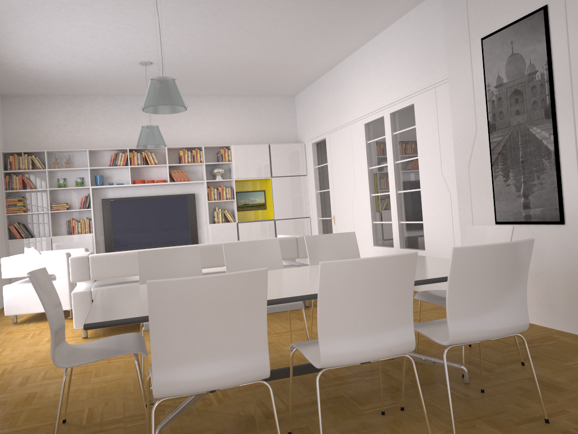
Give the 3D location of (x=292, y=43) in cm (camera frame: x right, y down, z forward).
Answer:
(4, -229, 706)

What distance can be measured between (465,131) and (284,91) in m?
5.30

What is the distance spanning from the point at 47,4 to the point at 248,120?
5.05 metres

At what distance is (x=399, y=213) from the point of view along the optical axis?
6.80 metres

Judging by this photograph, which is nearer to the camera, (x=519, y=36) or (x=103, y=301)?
(x=103, y=301)

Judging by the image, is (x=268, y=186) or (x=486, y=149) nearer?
(x=486, y=149)

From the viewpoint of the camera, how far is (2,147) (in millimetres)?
8405

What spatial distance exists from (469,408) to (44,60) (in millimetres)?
6879

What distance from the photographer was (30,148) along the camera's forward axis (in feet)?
28.7

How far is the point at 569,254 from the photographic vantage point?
400cm

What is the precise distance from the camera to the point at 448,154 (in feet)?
18.5

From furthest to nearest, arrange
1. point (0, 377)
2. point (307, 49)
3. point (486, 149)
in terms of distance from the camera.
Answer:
point (307, 49) > point (486, 149) > point (0, 377)

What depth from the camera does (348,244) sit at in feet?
14.3

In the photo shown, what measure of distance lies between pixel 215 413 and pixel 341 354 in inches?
45.4

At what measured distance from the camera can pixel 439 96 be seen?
18.8 feet

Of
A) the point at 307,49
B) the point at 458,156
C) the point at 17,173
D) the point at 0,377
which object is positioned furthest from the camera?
the point at 17,173

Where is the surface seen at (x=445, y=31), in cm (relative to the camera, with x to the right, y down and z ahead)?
(165, -185, 530)

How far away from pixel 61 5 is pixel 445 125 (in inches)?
172

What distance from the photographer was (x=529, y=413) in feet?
8.58

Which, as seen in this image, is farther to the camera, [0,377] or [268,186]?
[268,186]

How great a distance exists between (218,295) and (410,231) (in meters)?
5.01

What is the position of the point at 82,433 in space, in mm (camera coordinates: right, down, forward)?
(-1150, 1262, 2789)

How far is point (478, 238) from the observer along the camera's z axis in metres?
3.73
